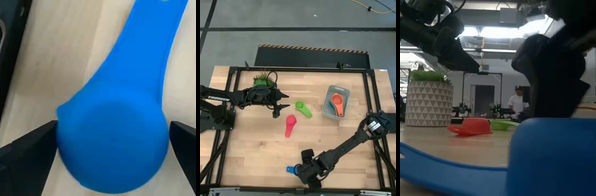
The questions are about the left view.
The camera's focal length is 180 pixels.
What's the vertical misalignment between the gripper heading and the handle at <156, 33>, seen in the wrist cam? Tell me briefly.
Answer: 55 millimetres up in the wrist view.
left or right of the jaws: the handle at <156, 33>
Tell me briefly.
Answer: Easy: right.
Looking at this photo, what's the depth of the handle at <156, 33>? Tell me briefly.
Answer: Somewhere near 112 millimetres.
